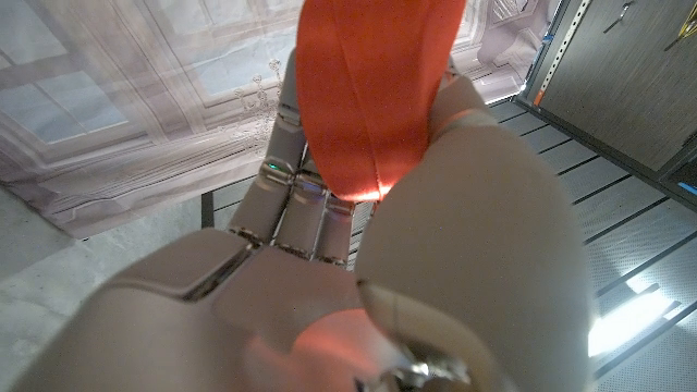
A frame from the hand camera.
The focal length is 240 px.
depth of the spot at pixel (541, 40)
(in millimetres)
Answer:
823
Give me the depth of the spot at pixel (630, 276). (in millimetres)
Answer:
1177
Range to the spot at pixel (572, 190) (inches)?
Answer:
59.8
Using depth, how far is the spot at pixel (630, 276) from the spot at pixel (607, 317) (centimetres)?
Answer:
27.1
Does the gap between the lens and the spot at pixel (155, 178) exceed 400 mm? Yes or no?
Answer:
Yes.
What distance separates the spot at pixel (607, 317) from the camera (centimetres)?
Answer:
108.4
